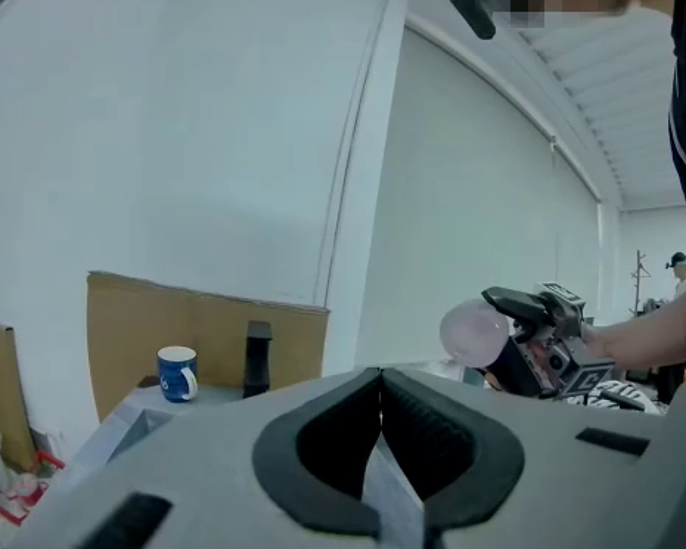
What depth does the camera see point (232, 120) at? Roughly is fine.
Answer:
49 centimetres
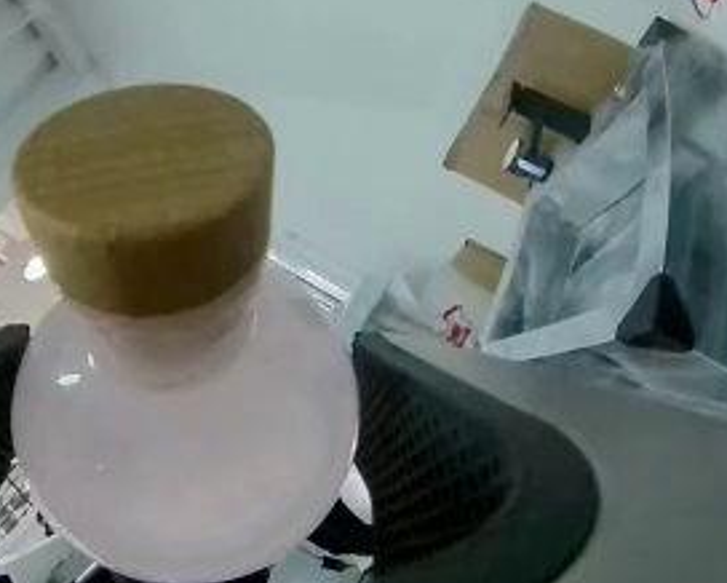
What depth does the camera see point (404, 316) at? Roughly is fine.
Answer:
193 centimetres
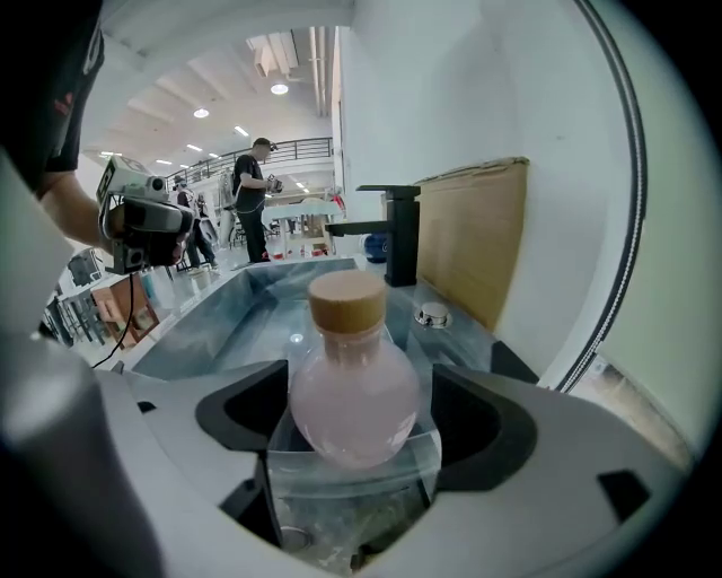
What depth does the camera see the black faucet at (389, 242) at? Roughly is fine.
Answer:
28 centimetres
